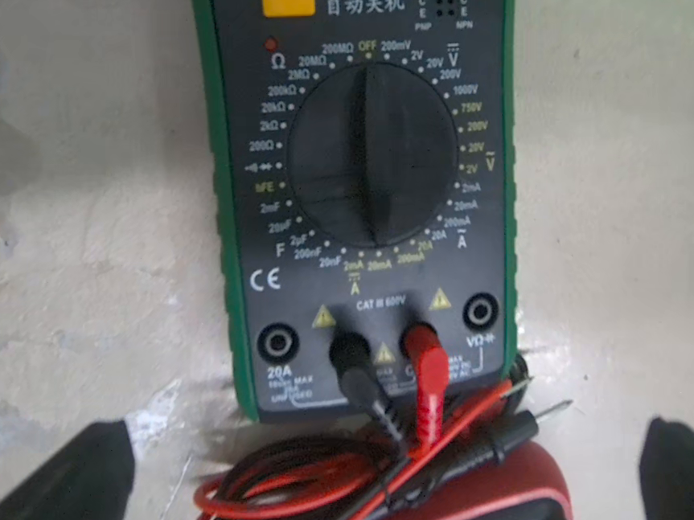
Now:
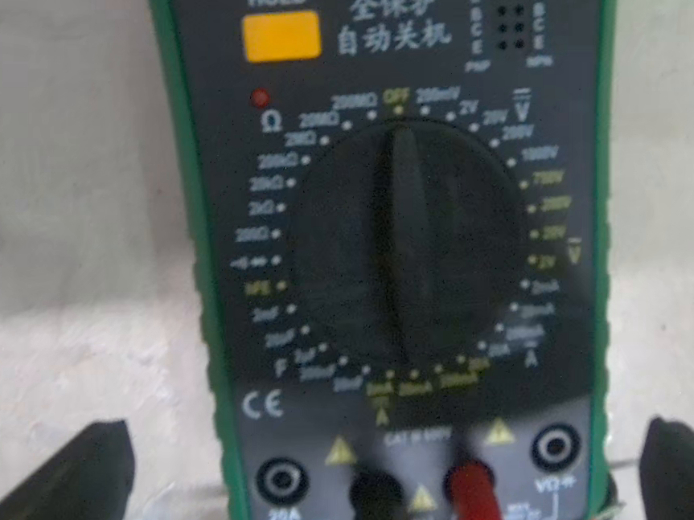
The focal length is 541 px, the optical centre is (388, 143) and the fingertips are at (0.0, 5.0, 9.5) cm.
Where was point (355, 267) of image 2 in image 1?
[337, 171]
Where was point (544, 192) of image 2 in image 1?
[469, 118]
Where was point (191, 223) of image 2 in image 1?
[213, 139]
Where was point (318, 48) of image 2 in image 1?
[313, 9]
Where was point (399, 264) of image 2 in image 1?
[369, 169]
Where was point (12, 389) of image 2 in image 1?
[39, 299]
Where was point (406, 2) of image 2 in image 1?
out of view
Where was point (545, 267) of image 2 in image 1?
[471, 172]
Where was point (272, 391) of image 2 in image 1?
[273, 269]
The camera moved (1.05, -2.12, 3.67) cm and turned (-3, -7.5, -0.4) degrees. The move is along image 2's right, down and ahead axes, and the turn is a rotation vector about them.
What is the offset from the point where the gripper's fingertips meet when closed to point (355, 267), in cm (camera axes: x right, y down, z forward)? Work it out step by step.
Same point in image 1: (337, 171)
Lens distortion: small
Corrected for the turn = (337, 171) rotated by (3, 7.5, 0.4) degrees = (408, 142)
Parallax in y = 142 - 267 = -125 px
Pixels from centre = 142 - 143 = -1 px
Depth = (focal length * move down - pixels from centre * move ahead) / parallax = (541 * (-2.12) - (-1) * 3.67) / (-125) = (-1146.92 - (-3.67)) / (-125) = -1143.25 / (-125) = 9.1 cm
Right of the camera = (x - centre x) * depth / focal length = (355 - 388) * 9.1 / 541 = -0.6 cm
Down from the camera = (y - centre y) * depth / focal length = (267 - 143) * 9.1 / 541 = 2.1 cm
Offset = (right, down, depth) - fingertips = (-0.6, 2.1, 9.1) - (0.0, 5.0, 9.5) = (-0.6, -2.9, -0.4) cm
If I closed now, would that point be between the fingertips? no
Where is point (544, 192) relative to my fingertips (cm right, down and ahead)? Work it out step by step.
Same point in image 1: (469, 118)
Lens distortion: small
Corrected for the turn = (469, 118) rotated by (3, 7.5, 0.4) degrees = (544, 89)
Parallax in y = 89 - 192 = -103 px
Pixels from centre = 89 - 143 = -54 px
Depth = (focal length * move down - pixels from centre * move ahead) / parallax = (541 * (-2.12) - (-54) * 3.67) / (-103) = (-1146.92 - (-198.18)) / (-103) = -948.74 / (-103) = 9.2 cm
Right of the camera = (x - centre x) * depth / focal length = (544 - 388) * 9.2 / 541 = 2.7 cm
Down from the camera = (y - centre y) * depth / focal length = (192 - 143) * 9.2 / 541 = 0.8 cm
Offset = (right, down, depth) - fingertips = (2.7, 0.8, 9.2) - (0.0, 5.0, 9.5) = (2.7, -4.2, -0.3) cm
If I closed now, would that point be between the fingertips? no
